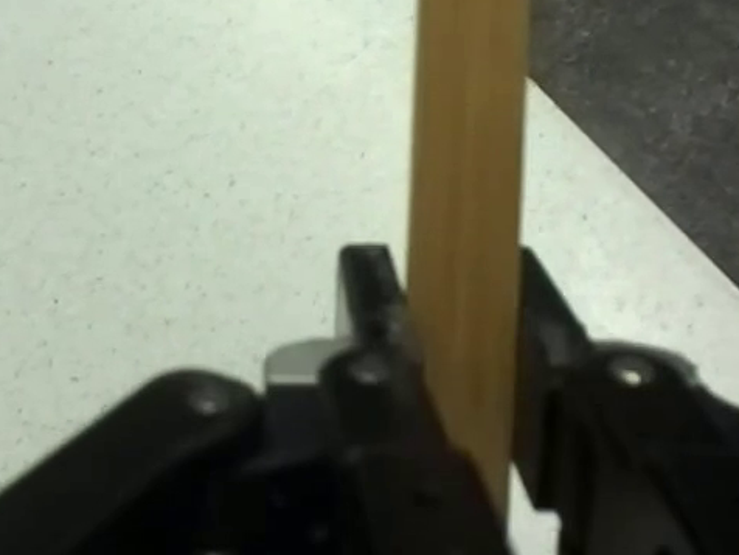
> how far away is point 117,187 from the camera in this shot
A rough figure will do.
429 millimetres.
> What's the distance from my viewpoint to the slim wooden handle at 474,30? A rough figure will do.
142 millimetres.
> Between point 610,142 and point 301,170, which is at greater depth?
Point 610,142.
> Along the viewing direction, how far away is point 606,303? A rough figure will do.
365 millimetres.
